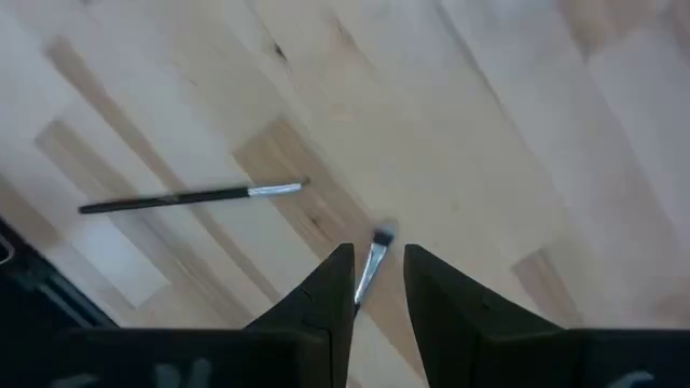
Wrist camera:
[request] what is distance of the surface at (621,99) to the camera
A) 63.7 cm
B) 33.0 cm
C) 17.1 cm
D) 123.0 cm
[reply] C)
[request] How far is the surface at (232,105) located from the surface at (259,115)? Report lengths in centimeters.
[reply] 1.5 cm
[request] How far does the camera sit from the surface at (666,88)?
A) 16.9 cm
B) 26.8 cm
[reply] A)
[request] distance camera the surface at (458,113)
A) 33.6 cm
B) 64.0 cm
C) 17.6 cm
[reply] C)
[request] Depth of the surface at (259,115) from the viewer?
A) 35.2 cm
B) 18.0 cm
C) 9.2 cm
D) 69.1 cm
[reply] B)
